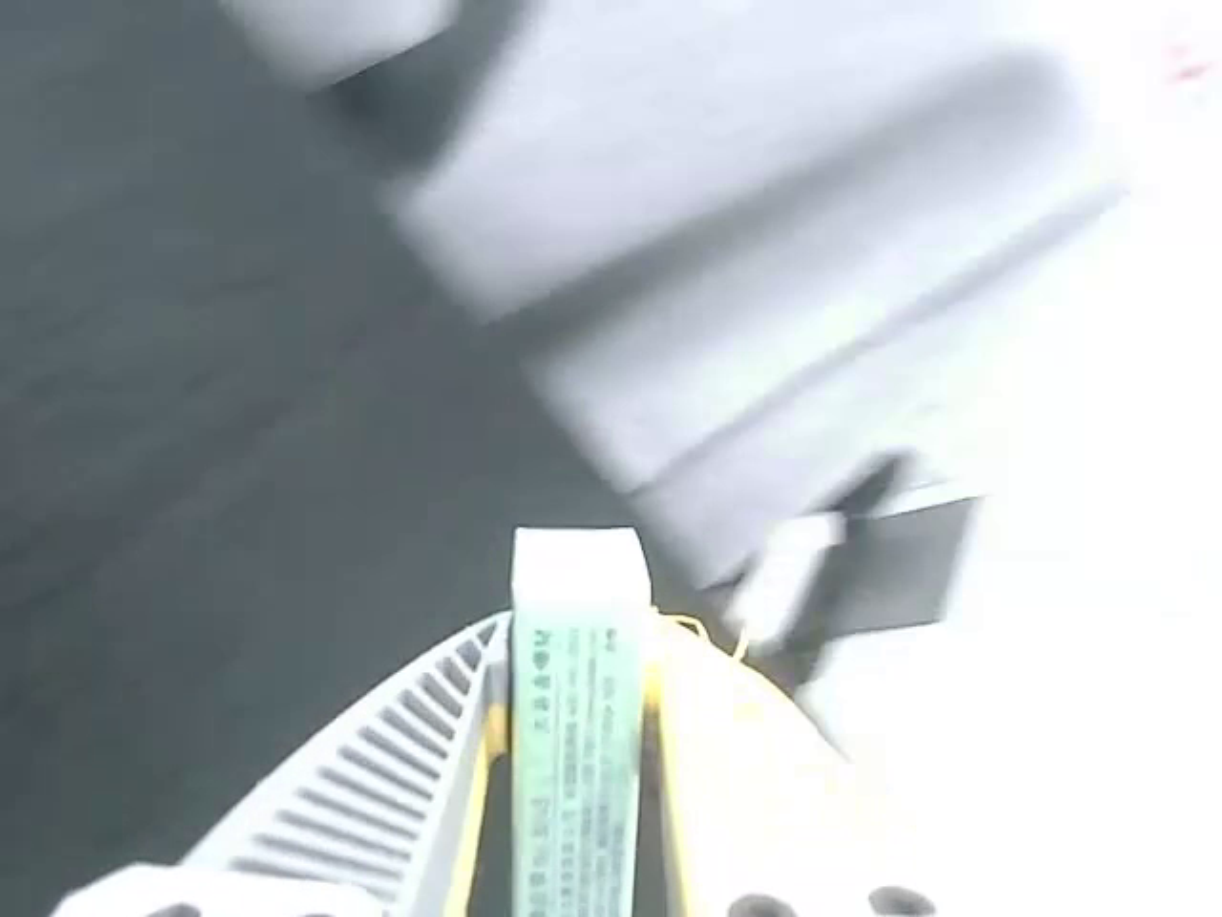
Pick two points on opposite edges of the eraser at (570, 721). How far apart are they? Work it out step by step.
Actual span ≈ 1.8 cm
Edges: (510, 719), (642, 724)
Span in the image = √((642 − 510)² + (724 − 719)²) = 132 px
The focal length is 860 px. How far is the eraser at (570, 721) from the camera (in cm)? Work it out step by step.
Distance = focal length × actual span ÷ span in the image = 860 × 1.8 ÷ 132 = 11.7 cm
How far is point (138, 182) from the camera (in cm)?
34.4
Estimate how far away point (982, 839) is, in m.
0.917
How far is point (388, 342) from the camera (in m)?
0.395
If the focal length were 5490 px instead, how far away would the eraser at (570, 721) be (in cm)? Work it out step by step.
Distance = focal length × actual span ÷ span in the image = 5490 × 1.8 ÷ 132 = 74.9 cm
